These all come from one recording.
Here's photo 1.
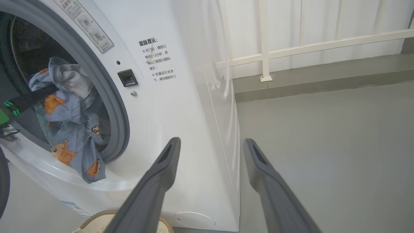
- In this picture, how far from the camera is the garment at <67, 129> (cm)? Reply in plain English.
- About 29.0 centimetres.
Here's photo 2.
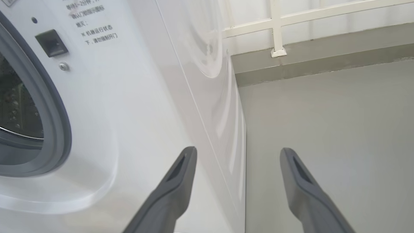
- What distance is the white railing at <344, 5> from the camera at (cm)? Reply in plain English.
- Maybe 76.2 centimetres.
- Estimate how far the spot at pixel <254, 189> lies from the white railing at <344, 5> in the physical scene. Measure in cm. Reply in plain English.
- About 78.0 centimetres, straight-line.
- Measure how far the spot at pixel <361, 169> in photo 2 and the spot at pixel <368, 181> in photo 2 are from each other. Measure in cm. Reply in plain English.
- approx 3.8 centimetres
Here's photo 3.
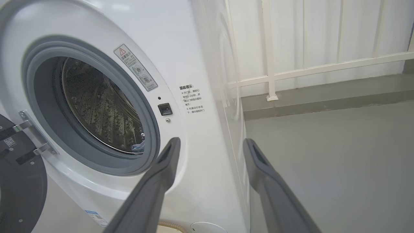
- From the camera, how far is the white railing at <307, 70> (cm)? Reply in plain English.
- Looks like 87.7 centimetres.
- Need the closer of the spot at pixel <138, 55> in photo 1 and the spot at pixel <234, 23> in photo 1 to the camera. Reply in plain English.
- The spot at pixel <138, 55> in photo 1, by the look of it.
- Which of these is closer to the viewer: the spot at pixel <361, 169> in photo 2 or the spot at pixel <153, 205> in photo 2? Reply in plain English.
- The spot at pixel <153, 205> in photo 2 is in front.
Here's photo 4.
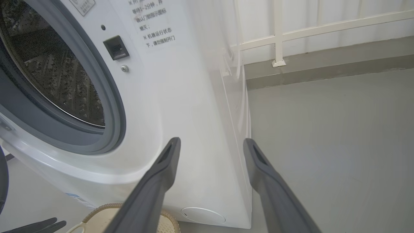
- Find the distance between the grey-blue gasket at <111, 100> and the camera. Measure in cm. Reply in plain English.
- About 21.0 centimetres from the camera.
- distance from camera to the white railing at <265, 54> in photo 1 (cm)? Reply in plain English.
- Depth: 84.9 centimetres.
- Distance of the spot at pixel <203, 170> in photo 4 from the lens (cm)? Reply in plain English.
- I'd estimate 24.1 centimetres.
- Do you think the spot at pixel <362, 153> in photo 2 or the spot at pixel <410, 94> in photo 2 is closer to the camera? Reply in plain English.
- I'd say the spot at pixel <362, 153> in photo 2.
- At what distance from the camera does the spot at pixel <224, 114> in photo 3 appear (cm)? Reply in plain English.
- 27.7 centimetres.
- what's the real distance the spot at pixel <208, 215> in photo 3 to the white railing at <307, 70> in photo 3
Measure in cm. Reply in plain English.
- I'd say 90.0 centimetres.
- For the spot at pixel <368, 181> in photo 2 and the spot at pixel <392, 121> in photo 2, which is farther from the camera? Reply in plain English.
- The spot at pixel <392, 121> in photo 2, I'd say.
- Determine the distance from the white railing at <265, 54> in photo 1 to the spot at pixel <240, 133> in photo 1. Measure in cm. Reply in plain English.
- Estimated: 45.8 centimetres.
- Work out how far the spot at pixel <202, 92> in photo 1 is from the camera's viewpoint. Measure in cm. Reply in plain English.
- The depth is 20.0 centimetres.
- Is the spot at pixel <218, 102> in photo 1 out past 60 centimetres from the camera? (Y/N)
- N
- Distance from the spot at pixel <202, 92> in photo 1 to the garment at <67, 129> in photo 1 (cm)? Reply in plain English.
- approx 27.3 centimetres
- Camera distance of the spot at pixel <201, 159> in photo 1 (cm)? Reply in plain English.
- Somewhere near 25.1 centimetres.
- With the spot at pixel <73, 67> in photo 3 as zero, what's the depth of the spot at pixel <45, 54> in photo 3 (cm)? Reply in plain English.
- Roughly -13.1 centimetres.
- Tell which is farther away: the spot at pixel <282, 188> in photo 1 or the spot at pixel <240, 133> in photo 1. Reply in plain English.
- The spot at pixel <240, 133> in photo 1, by depth.
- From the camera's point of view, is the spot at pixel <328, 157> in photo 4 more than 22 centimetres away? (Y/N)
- Y
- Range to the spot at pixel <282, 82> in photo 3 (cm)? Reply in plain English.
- Close to 102.7 centimetres.
